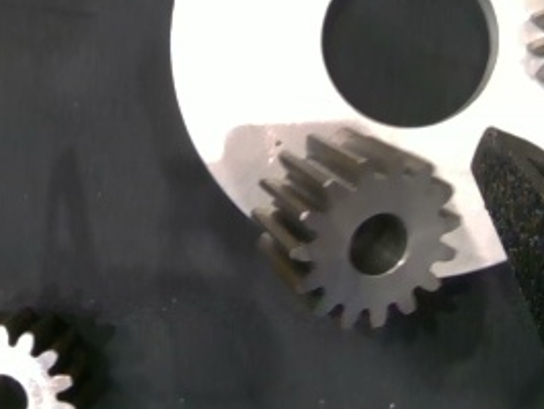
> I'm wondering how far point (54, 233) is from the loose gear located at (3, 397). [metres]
0.050 meters
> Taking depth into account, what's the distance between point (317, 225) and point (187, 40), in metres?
0.076 meters
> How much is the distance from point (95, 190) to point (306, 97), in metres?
0.070 meters
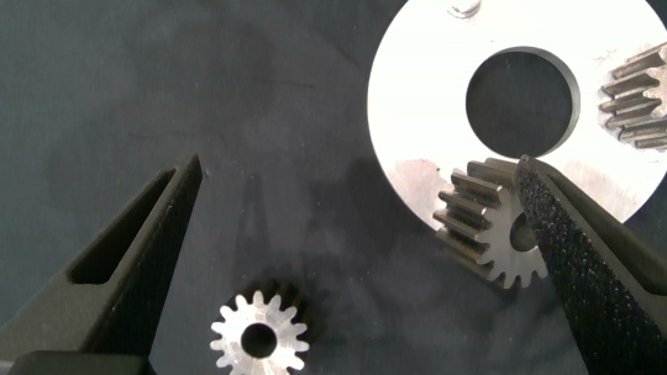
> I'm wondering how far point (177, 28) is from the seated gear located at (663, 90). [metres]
0.207 meters
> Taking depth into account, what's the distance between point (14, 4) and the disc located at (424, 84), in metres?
0.206 meters
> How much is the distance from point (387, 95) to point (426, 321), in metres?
0.107 meters
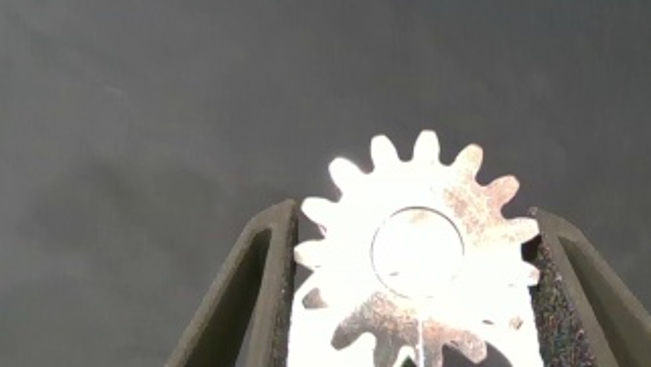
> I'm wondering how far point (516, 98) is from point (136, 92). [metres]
0.160 meters
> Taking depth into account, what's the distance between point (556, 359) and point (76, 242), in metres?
0.211 meters
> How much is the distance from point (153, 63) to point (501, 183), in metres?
0.215 meters
